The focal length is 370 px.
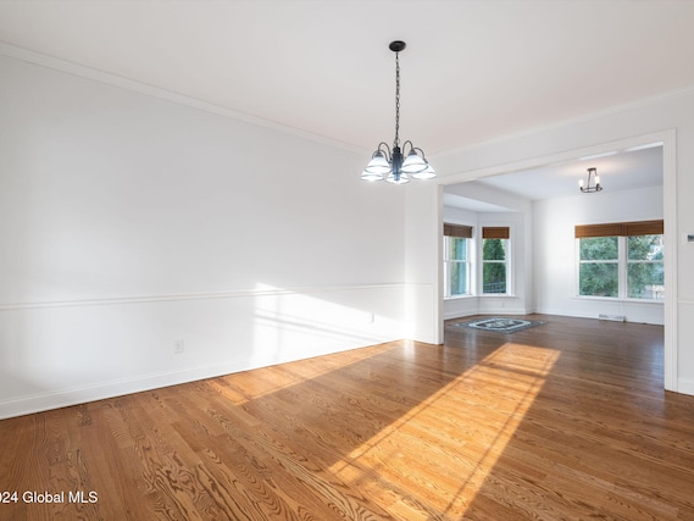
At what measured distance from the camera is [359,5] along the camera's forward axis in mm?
2323

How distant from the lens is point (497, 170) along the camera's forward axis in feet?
15.1

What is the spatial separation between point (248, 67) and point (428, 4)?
62.1 inches

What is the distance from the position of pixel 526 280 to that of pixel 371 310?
510 centimetres

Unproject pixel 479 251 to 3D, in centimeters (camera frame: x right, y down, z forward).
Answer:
(322, -21, 873)

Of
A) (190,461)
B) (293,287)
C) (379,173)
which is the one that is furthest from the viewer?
(293,287)

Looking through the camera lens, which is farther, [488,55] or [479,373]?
[479,373]

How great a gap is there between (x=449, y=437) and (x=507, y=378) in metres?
1.56

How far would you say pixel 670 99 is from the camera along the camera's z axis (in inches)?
129

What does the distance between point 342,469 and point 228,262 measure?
249 centimetres

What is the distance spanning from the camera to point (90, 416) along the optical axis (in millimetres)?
2868

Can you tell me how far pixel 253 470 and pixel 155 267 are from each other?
85.8 inches

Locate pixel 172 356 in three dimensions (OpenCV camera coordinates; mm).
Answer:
(-1653, 918, 3587)

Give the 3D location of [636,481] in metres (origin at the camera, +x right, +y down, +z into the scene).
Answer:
(1.56, 1.19, 1.91)

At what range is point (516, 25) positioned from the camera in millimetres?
2459

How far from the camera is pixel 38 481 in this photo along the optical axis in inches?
80.1

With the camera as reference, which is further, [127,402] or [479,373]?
[479,373]

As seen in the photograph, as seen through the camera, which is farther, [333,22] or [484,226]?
[484,226]

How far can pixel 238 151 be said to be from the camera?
404 centimetres

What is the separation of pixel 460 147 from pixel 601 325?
4.91 m

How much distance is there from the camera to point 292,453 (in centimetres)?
228

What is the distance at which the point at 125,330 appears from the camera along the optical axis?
3338 millimetres

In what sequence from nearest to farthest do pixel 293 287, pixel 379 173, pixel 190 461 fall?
pixel 190 461 → pixel 379 173 → pixel 293 287
